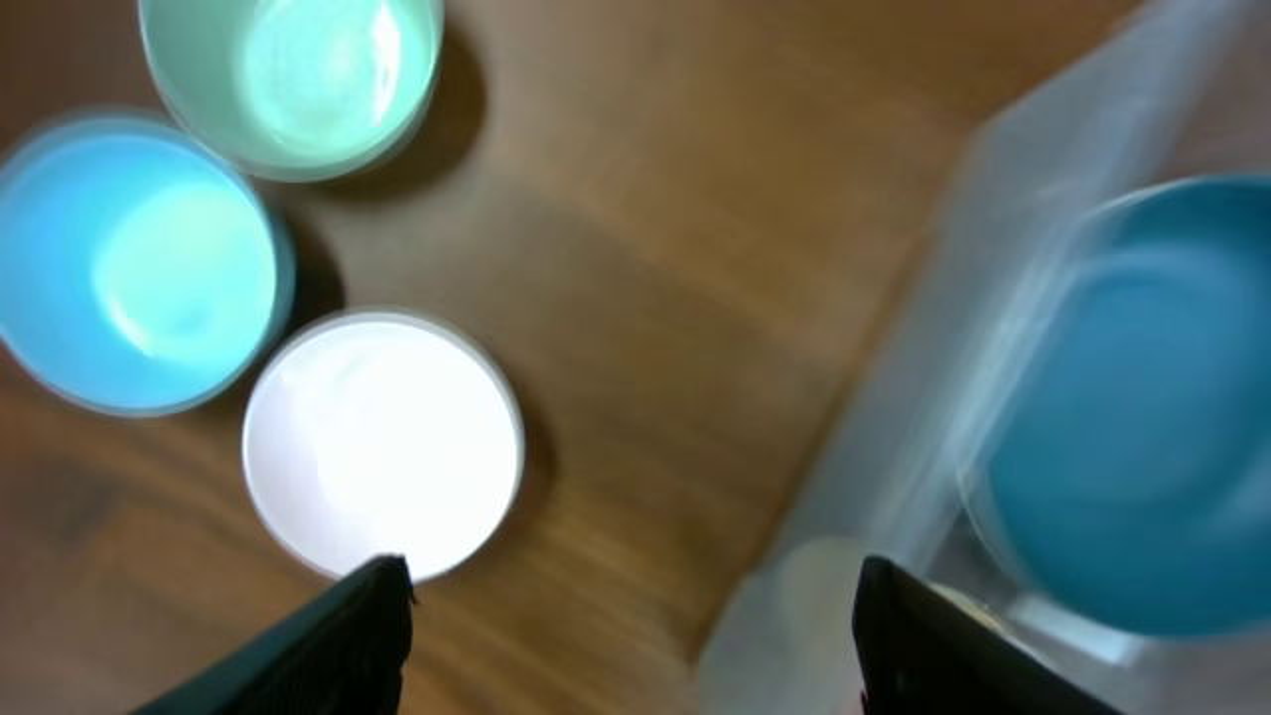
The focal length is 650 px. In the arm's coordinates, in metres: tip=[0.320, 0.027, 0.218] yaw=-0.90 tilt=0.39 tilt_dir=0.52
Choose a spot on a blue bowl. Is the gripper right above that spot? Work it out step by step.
Blue bowl: at (147, 267)
Spot straight below the gripper: (609, 391)
Offset right in the image ≈ -0.220 m
Offset up in the image ≈ 0.060 m
Image right, in the arm's axes = (cos(yaw), sin(yaw)) = (cos(-0.90), sin(-0.90)) = (0.622, -0.783)
Image up, in the arm's axes = (-sin(yaw), cos(yaw)) = (0.783, 0.622)
Move = offset right × image right + offset up × image up = -0.220 × (0.622, -0.783) + 0.060 × (0.783, 0.622) = (-0.090, 0.210) m
New position = tip + move = (0.320, 0.027) + (-0.090, 0.210) = (0.230, 0.237) m
Distance to move = √((-0.090)² + 0.210²) = 0.228 m
Lined up (within 0.02 m)? 0.228 ≥ 0.02, so no
